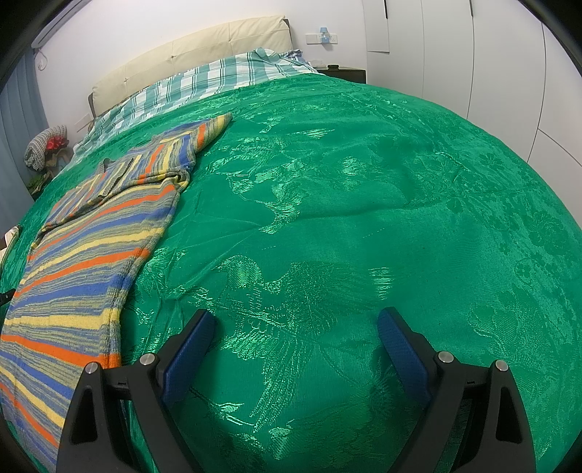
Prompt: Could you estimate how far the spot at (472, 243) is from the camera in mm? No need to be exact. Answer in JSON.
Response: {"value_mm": 108}

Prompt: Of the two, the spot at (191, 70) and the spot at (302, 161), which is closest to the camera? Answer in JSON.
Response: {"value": "spot at (302, 161)"}

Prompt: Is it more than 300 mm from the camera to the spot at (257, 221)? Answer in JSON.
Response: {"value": false}

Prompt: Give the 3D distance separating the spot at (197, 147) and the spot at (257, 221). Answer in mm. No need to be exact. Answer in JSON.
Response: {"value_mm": 157}

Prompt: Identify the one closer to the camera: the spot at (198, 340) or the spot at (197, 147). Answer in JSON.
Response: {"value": "spot at (198, 340)"}

